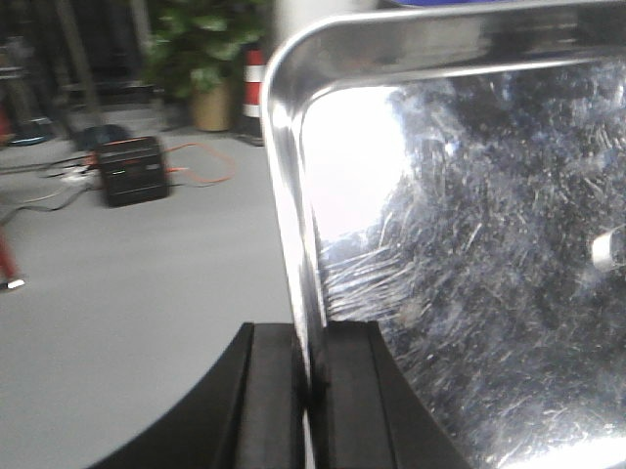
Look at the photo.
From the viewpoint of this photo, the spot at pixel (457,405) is 150 mm away.
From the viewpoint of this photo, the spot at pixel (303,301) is 116 mm away.
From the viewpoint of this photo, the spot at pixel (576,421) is 166 mm away.
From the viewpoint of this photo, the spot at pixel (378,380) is 94 mm away.
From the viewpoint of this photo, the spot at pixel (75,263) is 1893 mm away.
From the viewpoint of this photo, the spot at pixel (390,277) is 152 mm away.
